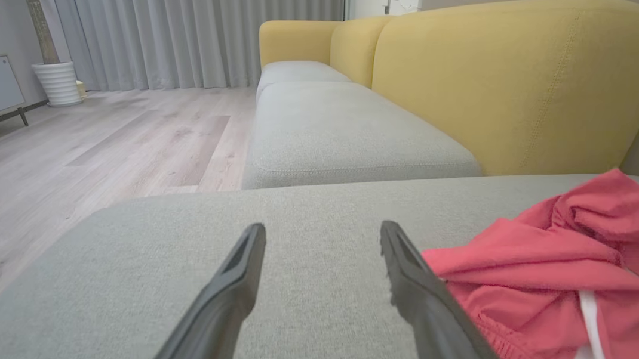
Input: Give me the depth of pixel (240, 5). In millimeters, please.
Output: Approx. 3303 millimeters
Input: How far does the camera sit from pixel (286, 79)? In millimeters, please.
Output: Approx. 1677 millimeters
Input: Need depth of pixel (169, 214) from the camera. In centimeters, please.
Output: Approx. 39.2 centimeters
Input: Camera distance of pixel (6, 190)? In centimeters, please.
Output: Approx. 122.5 centimeters
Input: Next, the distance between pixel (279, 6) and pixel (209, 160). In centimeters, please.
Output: Approx. 256.5 centimeters
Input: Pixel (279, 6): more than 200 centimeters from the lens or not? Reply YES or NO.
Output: YES
